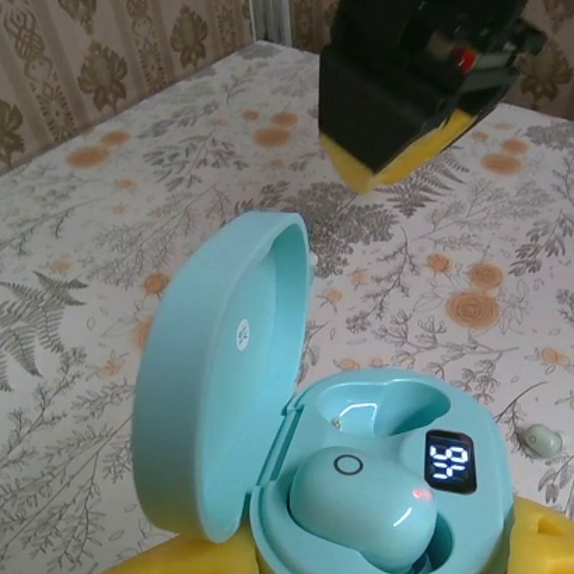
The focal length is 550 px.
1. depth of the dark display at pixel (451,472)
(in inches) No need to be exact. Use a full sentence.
In this image, the depth of the dark display at pixel (451,472) is roughly 3 inches.
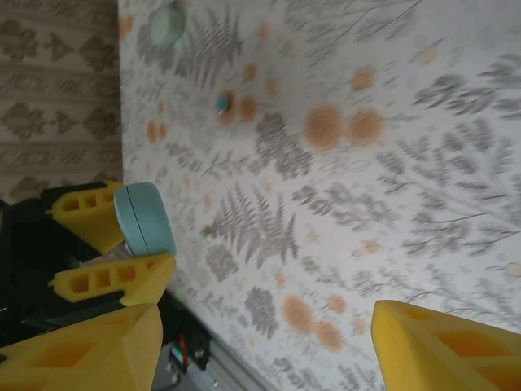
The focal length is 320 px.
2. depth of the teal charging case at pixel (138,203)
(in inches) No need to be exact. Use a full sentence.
In this image, the depth of the teal charging case at pixel (138,203) is roughly 7 inches.
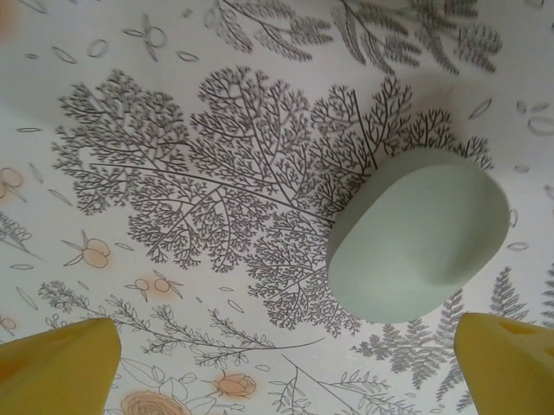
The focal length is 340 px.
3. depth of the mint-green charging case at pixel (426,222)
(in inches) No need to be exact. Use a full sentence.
In this image, the depth of the mint-green charging case at pixel (426,222) is roughly 4 inches.
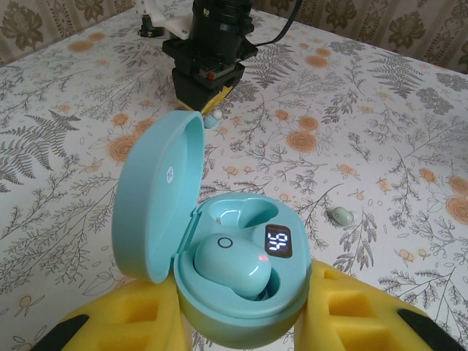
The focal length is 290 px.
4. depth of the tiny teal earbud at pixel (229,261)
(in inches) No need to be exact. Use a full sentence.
In this image, the depth of the tiny teal earbud at pixel (229,261) is roughly 3 inches.
